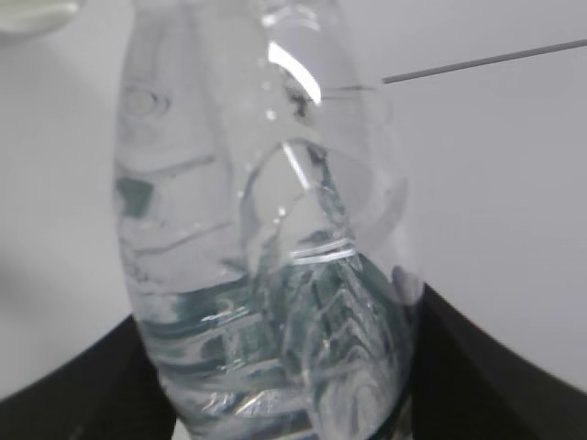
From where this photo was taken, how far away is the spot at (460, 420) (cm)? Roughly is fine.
~8cm
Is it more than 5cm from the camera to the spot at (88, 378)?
yes
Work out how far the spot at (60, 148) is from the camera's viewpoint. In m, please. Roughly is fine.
~0.27m
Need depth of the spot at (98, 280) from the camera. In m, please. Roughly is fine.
~0.29m
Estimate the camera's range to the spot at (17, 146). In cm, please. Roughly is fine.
~24cm
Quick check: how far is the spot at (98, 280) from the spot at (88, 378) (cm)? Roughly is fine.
~24cm
